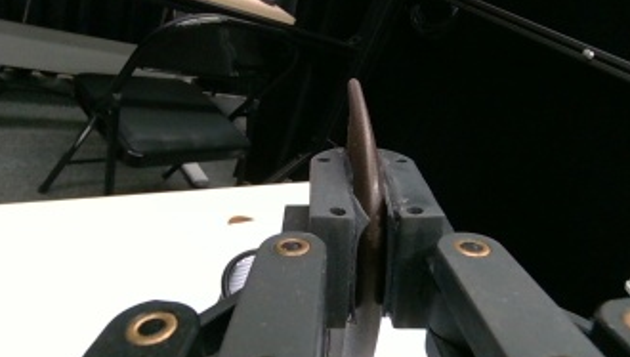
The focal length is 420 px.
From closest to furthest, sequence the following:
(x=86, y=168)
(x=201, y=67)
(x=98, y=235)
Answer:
(x=98, y=235) → (x=201, y=67) → (x=86, y=168)

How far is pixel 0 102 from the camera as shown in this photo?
5.332 ft

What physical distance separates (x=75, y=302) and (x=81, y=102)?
91.4 cm

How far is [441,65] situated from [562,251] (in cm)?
65.0

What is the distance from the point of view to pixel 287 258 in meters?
0.073

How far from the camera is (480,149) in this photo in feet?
4.037

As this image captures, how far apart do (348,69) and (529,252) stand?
2.730ft

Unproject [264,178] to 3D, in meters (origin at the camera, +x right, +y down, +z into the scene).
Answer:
(-0.201, 0.000, 1.678)

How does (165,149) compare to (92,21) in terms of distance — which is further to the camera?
(92,21)

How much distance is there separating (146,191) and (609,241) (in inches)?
56.69

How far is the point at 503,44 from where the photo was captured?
1.154 meters

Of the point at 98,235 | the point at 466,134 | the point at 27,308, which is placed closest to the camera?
the point at 27,308

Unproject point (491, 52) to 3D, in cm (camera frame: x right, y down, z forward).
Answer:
(51.2, -36.5, 118.1)

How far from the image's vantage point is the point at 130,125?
3.383 feet

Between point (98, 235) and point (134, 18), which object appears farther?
point (134, 18)

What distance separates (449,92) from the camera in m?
1.290

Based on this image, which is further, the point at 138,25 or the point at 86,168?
the point at 138,25

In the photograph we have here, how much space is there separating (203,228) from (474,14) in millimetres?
1069

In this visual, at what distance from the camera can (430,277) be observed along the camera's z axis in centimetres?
8.2

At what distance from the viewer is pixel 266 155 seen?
1.627m

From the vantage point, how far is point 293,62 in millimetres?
1112

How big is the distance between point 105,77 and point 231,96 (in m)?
1.150

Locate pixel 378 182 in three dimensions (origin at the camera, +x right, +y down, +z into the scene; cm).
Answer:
(1.5, 0.1, 9.6)
